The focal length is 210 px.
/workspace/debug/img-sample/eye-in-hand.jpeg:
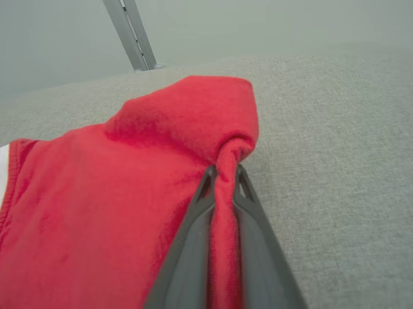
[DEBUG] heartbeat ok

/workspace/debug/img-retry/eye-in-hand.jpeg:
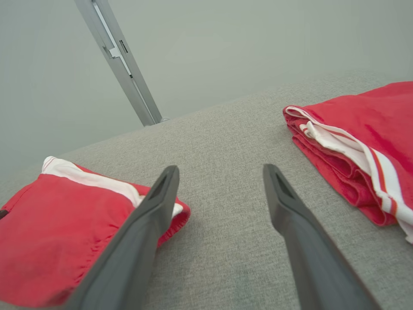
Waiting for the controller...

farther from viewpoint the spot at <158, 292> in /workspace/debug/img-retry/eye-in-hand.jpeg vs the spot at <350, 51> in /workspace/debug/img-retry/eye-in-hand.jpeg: The spot at <350, 51> in /workspace/debug/img-retry/eye-in-hand.jpeg.
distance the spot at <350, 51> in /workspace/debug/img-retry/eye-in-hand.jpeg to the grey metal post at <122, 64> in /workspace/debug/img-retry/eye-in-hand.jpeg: 0.707 metres.
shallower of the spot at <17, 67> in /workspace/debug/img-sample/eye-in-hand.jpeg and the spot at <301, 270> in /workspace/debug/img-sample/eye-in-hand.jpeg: The spot at <301, 270> in /workspace/debug/img-sample/eye-in-hand.jpeg.
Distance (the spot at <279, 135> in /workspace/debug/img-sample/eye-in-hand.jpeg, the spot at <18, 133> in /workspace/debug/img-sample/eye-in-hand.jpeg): 0.291 metres.
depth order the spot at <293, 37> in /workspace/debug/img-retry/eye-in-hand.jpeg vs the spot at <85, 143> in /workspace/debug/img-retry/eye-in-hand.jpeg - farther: The spot at <85, 143> in /workspace/debug/img-retry/eye-in-hand.jpeg.
